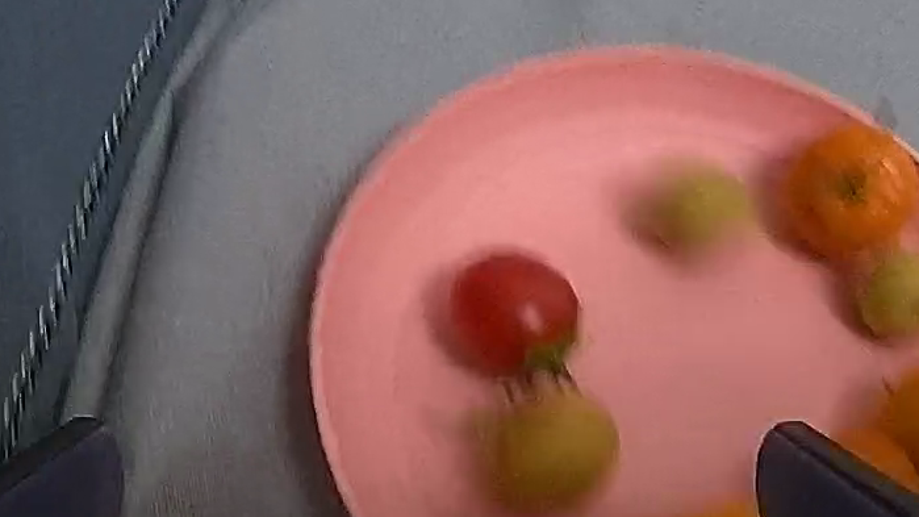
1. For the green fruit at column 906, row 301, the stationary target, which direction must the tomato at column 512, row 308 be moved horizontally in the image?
right
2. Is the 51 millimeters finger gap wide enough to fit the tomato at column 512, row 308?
Yes
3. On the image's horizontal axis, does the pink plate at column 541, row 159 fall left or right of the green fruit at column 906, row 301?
left
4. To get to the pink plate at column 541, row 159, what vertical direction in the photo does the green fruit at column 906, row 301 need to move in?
up
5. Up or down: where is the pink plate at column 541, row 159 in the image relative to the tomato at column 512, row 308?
up
